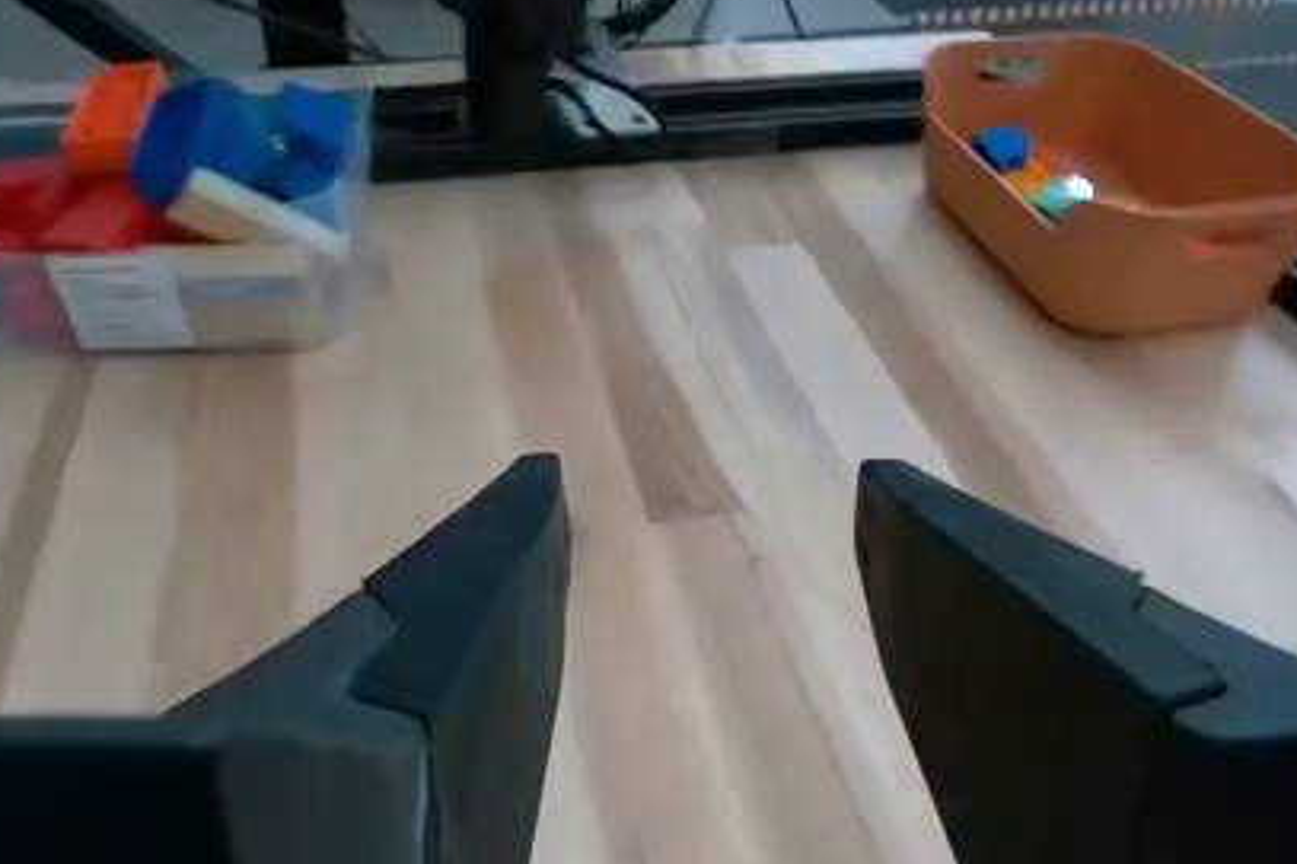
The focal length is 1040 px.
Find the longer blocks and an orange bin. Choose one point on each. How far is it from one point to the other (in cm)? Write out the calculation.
Longer blocks: at (202, 148), depth ≈ 46.5 cm
Orange bin: at (1161, 224), depth ≈ 45.4 cm
Gap across the image ≈ 42.7 cm
Depth gap = 46.5 - 45.4 = 1.1 cm
Total distance = sqrt(gap across the image^2 + depth gap^2) = sqrt(42.7^2 + 1.1^2) = 42.7 cm
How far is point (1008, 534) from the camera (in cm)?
8.6
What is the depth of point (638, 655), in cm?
35.2
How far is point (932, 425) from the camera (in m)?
0.453
